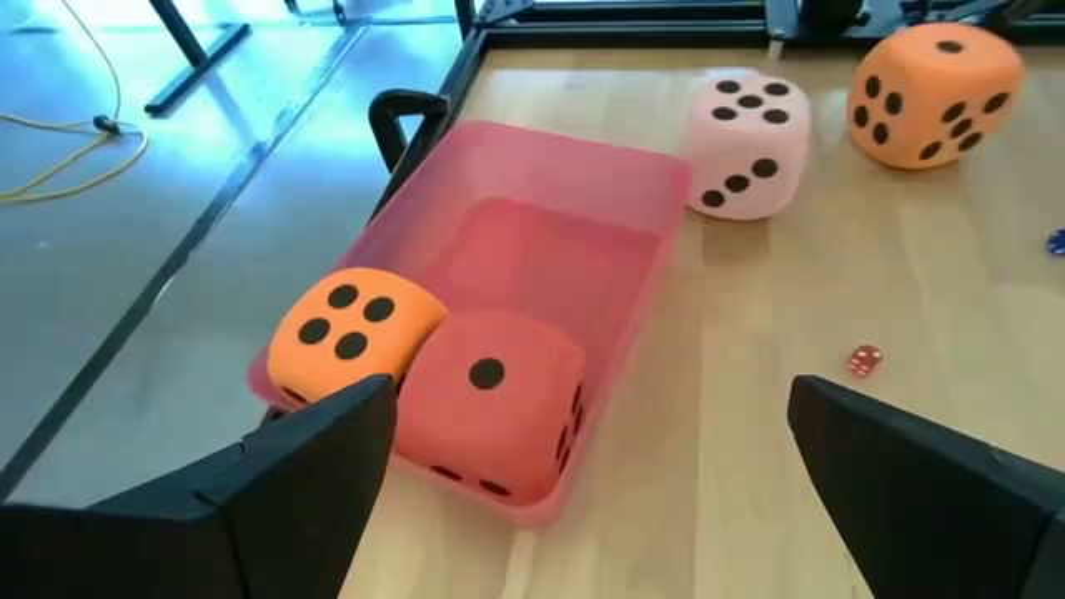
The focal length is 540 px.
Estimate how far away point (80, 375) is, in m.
1.500
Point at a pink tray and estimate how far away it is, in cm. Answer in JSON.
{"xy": [526, 223], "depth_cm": 44.1}
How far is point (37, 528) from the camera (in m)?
0.040
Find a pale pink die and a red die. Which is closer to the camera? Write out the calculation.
Pale pink die: at (749, 118), depth: about 34.7 cm
Red die: at (490, 401), depth: about 24.3 cm
Comparison: 24.3 < 34.7
Closer: red die
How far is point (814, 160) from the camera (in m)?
0.450
